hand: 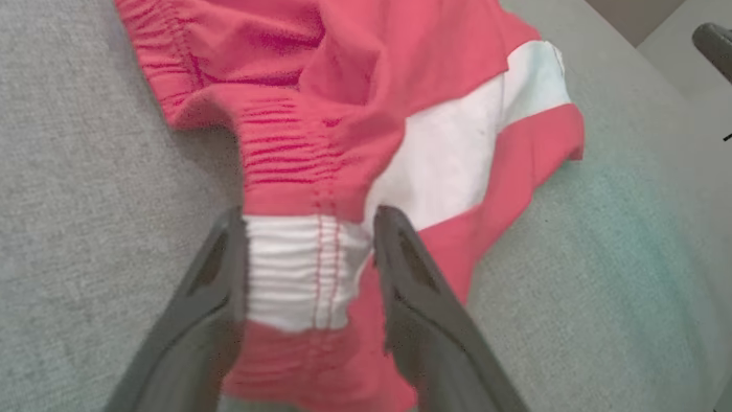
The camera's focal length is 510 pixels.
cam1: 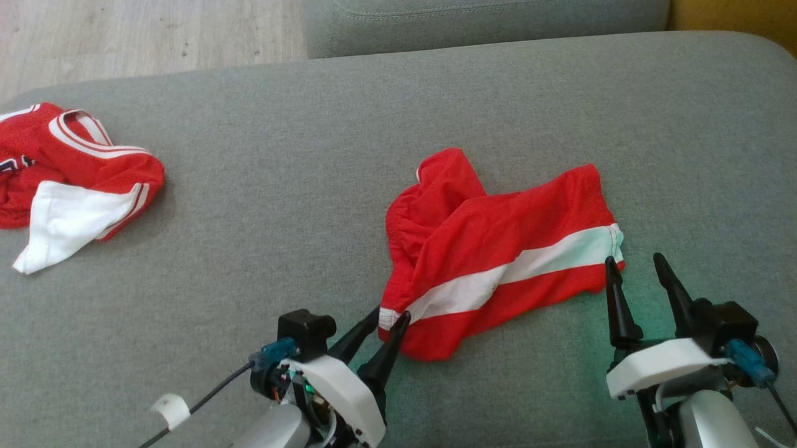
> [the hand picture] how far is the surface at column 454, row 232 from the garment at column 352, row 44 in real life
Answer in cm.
About 6.7 cm.
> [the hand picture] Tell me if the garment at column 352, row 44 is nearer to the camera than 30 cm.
Yep.
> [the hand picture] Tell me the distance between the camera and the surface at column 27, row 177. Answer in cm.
About 12.3 cm.
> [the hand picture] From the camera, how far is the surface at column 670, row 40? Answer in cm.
About 99.6 cm.
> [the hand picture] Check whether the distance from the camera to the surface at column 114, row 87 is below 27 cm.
Yep.
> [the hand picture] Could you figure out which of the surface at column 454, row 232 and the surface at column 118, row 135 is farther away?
The surface at column 454, row 232.
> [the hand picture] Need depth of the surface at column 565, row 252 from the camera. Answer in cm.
About 24.2 cm.
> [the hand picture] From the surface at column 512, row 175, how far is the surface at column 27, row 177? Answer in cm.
About 18.0 cm.
